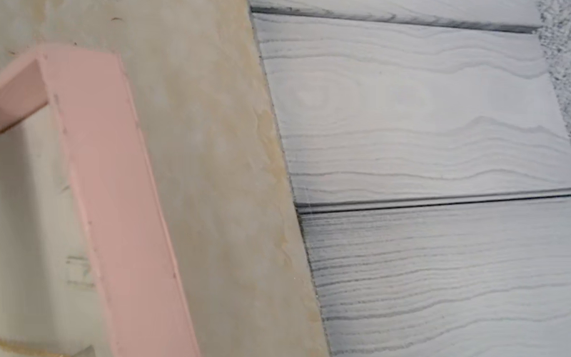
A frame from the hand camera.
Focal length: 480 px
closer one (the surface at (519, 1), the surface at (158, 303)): The surface at (158, 303).
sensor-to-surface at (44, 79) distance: 11.6 centimeters.
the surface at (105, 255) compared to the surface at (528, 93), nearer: The surface at (105, 255).
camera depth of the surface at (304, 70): 48.9 centimeters.
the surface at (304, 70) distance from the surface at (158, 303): 38.9 centimeters.
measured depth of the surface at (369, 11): 46.7 centimeters.
